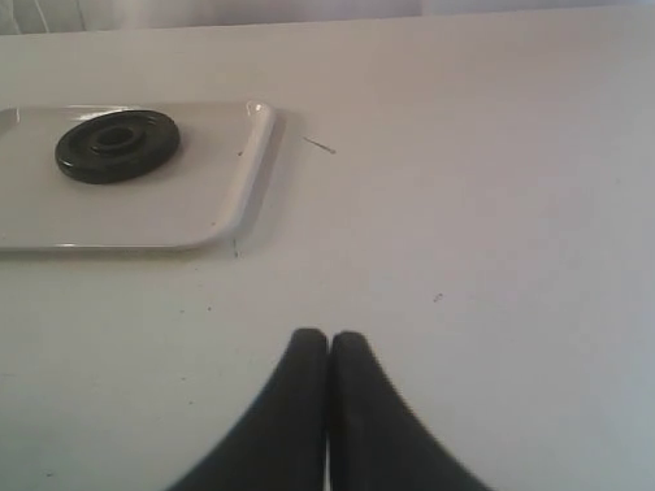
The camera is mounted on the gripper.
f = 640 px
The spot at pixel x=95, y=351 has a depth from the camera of 34.1 centimetres.
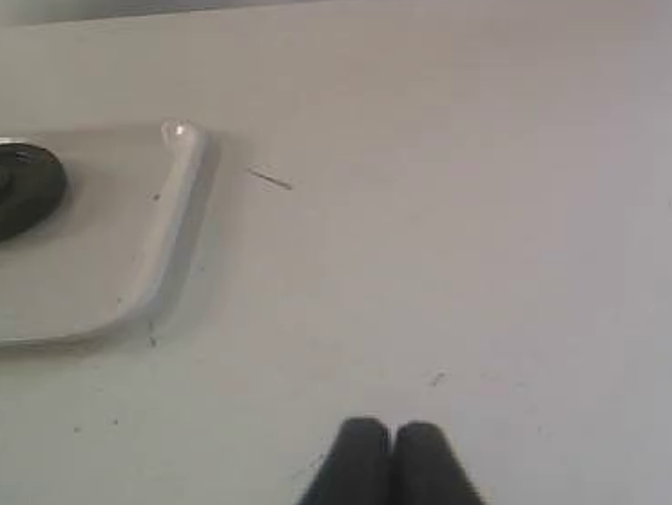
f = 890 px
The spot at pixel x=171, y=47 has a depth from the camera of 66.5 centimetres.
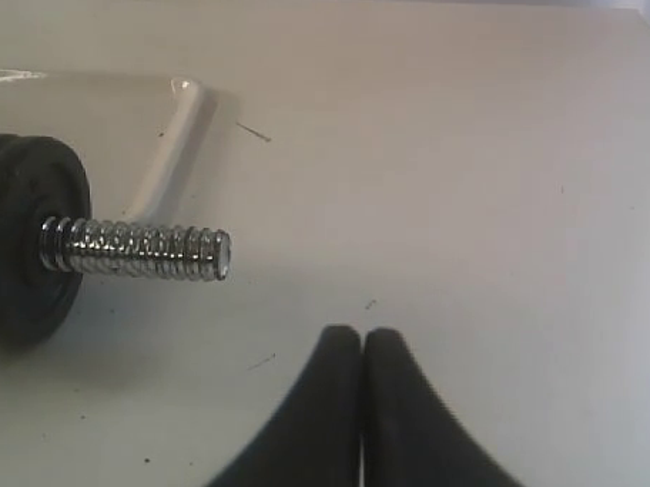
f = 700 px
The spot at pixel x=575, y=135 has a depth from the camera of 47.3 centimetres.
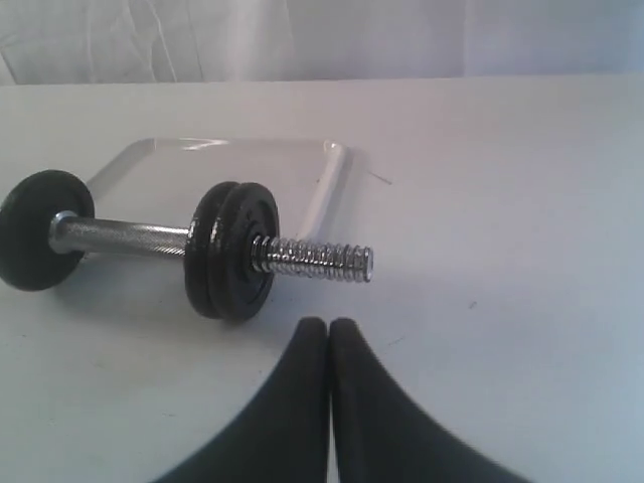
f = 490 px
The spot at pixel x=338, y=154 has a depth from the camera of 52.9 centimetres.
